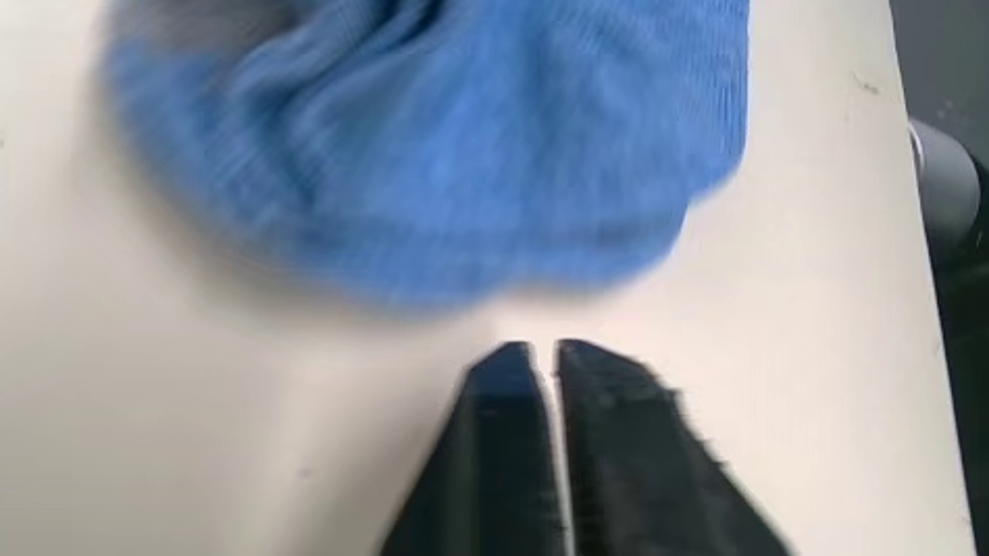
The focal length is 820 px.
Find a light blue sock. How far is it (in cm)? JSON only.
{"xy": [421, 130], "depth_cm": 11.4}
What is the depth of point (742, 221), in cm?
15.5
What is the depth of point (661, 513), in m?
0.065
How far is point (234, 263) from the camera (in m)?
0.115
